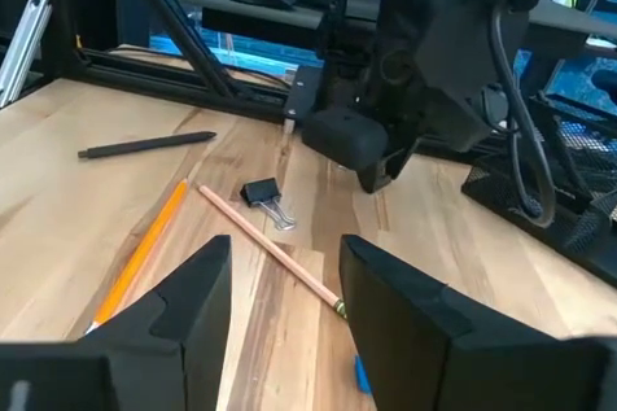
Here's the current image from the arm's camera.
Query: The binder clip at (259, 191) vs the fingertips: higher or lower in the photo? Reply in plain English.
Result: The binder clip at (259, 191) is higher in the photo.
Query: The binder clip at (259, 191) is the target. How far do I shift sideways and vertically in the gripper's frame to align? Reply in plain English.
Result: To line the gripper up with the binder clip at (259, 191) in its own frame, it should move 0.5 cm to the left and 8.5 cm down.
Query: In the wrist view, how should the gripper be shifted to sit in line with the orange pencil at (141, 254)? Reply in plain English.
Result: Go 8.8 cm to the left and 9.8 cm down.
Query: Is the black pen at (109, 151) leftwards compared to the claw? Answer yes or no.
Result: Yes.
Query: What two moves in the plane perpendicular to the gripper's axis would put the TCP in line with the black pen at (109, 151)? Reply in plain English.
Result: The sideways and vertical offset from the gripper's axis to the black pen at (109, 151) is 14.6 cm to the left and 6.1 cm down.
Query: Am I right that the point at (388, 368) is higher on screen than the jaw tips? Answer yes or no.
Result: No.
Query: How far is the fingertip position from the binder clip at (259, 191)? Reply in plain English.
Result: Roughly 25.9 cm.
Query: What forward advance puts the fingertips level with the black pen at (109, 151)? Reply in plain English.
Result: The black pen at (109, 151) is 28.5 cm ahead.
